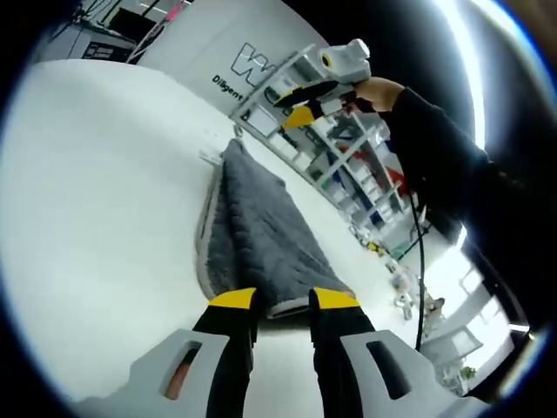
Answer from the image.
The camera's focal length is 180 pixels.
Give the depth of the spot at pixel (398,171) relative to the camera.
359.7 centimeters
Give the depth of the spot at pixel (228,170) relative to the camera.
24.6 centimeters
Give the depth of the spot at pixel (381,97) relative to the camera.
22.5 centimeters
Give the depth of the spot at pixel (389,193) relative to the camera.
322.5 centimeters
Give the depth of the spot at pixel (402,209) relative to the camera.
378.3 centimeters
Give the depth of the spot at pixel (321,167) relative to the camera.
296.1 centimeters
